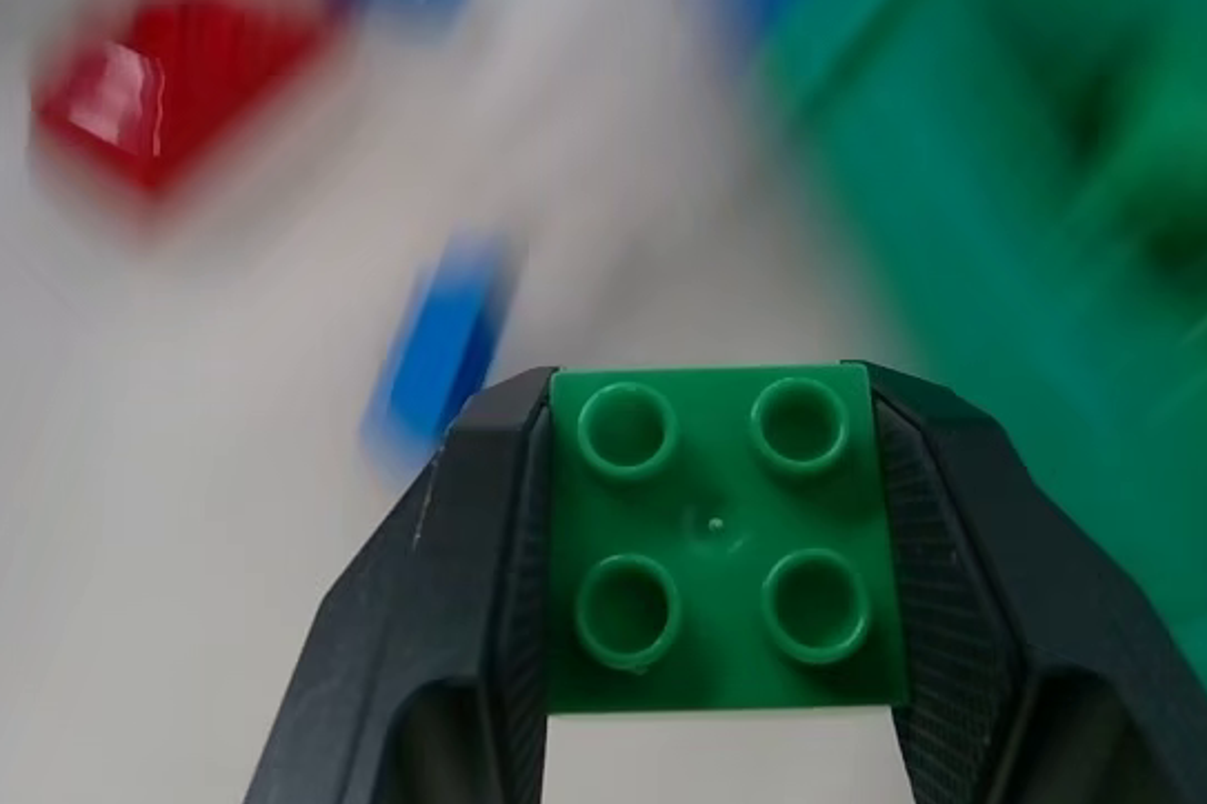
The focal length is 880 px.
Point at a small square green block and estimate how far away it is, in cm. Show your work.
Pixel: (721, 545)
Opposite edges: (717, 370), (726, 707)
Apparent size = sqrt((726 - 717)**2 + (707 - 370)**2) = 337 px
True size ~ 3.1 cm
Depth = focal length * true size / apparent size = 880 * 3.1 / 337 = 8.1 cm
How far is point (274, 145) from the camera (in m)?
0.183
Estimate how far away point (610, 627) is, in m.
0.079
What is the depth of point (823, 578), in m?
0.079
